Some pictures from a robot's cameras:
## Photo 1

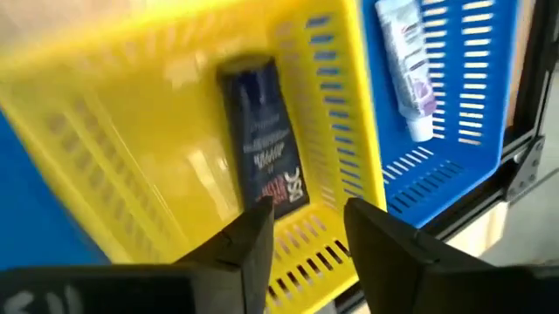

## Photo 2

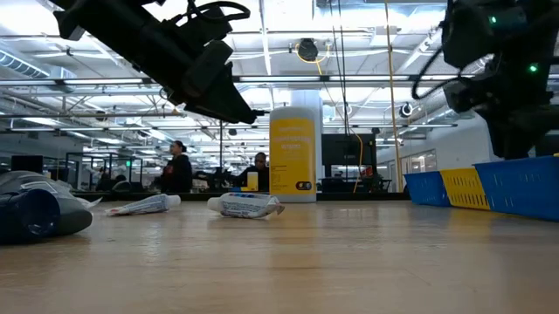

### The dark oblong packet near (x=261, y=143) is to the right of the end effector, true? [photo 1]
nope

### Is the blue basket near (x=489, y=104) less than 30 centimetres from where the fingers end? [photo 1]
yep

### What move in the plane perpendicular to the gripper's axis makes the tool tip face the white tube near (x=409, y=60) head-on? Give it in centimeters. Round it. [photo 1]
7 centimetres to the right / 5 centimetres up

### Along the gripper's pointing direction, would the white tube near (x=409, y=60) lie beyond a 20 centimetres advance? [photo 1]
nope

